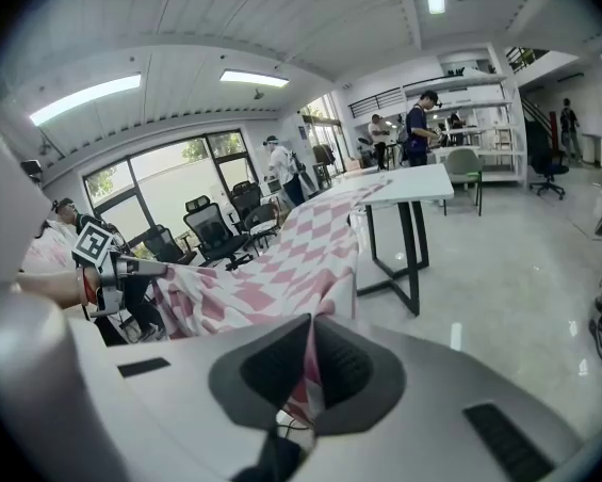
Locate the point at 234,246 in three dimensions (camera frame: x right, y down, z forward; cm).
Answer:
(-80.3, 7.4, 189.9)

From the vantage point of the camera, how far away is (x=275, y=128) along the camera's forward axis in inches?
156.77

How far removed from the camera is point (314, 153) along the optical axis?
17.022 feet

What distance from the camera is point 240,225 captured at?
95.06 inches

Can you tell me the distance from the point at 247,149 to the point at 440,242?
14.277 feet

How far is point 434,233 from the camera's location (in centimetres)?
138.9

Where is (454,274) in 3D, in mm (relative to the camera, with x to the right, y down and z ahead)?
(1137, 266, 891)

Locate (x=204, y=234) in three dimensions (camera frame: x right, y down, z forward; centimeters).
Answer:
(-133.1, -8.7, 205.3)

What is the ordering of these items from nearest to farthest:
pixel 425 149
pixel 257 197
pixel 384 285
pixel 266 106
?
1. pixel 384 285
2. pixel 425 149
3. pixel 257 197
4. pixel 266 106

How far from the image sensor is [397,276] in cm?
108.8

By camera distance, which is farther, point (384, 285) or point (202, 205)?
point (202, 205)

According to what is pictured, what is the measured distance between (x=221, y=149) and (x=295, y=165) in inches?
77.83

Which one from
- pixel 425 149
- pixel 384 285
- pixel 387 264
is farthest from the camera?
pixel 425 149

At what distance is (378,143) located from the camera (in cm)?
363.4

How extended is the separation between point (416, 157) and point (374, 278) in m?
1.89

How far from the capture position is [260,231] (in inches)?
81.35

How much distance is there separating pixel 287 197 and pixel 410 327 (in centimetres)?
288.6

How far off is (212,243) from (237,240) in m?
0.40

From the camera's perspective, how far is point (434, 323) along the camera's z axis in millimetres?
703

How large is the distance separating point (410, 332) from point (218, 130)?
15.106 ft

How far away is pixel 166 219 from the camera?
275.7 centimetres

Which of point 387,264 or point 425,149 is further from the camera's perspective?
point 425,149

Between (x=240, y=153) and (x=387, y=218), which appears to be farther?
(x=240, y=153)
